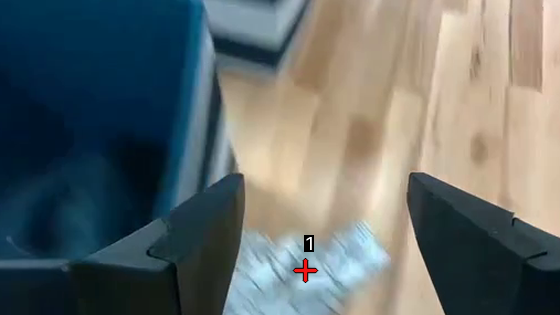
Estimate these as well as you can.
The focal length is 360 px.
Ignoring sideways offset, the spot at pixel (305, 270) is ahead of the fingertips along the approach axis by 19.9 centimetres.
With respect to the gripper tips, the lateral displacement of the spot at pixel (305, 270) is 0.2 centimetres left.
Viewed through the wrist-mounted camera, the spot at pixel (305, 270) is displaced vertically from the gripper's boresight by 20.7 centimetres down.
